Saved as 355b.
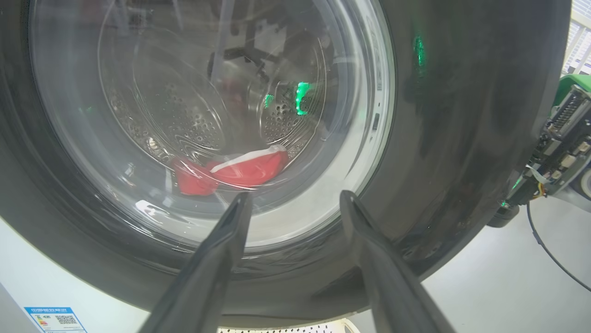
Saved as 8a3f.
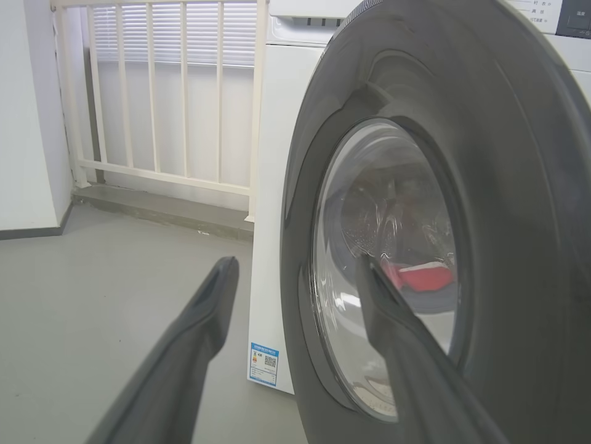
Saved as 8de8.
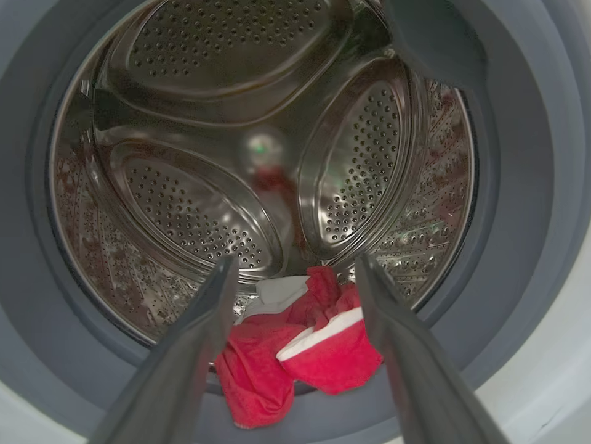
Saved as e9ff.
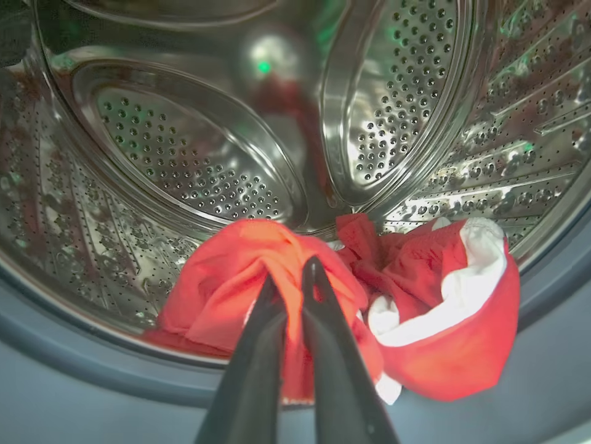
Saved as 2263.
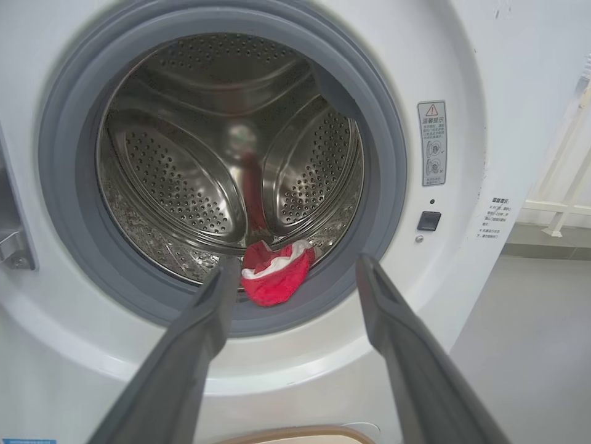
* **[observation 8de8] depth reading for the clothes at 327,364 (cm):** 24.6
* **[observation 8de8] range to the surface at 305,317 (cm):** 27.8
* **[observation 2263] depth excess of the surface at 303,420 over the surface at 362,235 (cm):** 8.6
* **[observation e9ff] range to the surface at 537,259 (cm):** 16.5
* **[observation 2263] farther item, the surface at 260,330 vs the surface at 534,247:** surface at 534,247
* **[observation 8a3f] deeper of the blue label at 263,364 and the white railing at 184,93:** white railing
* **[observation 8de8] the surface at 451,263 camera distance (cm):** 24.1
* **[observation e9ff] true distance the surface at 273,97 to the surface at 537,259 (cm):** 30.6
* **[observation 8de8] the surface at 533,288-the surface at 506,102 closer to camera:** surface at 506,102
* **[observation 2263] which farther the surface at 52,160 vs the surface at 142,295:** surface at 142,295
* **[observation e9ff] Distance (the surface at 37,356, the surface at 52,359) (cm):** 0.7
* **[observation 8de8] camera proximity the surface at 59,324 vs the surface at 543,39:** surface at 543,39
